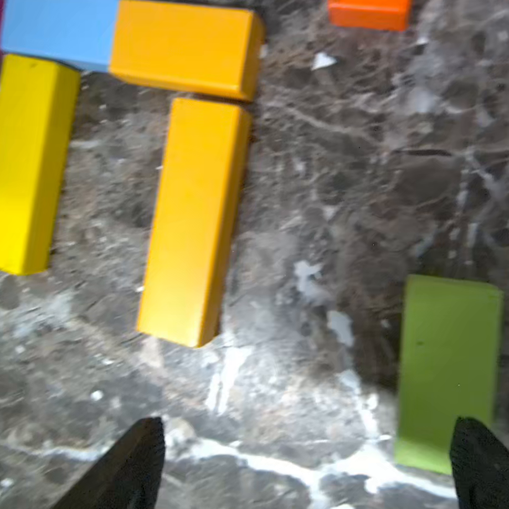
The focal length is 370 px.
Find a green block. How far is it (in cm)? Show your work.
Position in the image: (451, 317)
Endpoints: (400, 371), (496, 380)
Span in pixels = √((496 − 400)² + (380 − 371)²) = 96 px
Physical span ≈ 3.1 cm
Distance = focal length × physical span ÷ span in pixels = 370 × 3.1 ÷ 96 = 11.9 cm
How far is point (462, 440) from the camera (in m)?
0.09
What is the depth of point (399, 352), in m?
0.14
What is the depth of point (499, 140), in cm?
13.6
